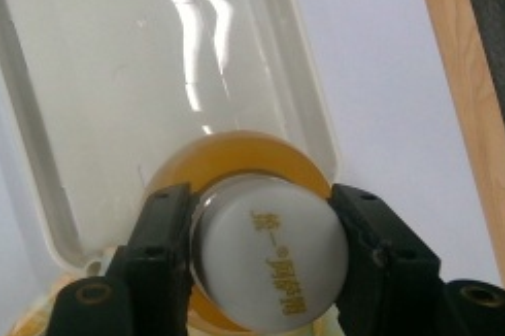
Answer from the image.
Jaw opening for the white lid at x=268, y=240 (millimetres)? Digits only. 31
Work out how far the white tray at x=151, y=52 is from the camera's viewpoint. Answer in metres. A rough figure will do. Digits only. 0.32
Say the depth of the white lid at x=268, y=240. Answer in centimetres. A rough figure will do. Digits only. 9
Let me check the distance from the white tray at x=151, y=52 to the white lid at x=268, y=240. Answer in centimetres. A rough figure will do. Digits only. 26
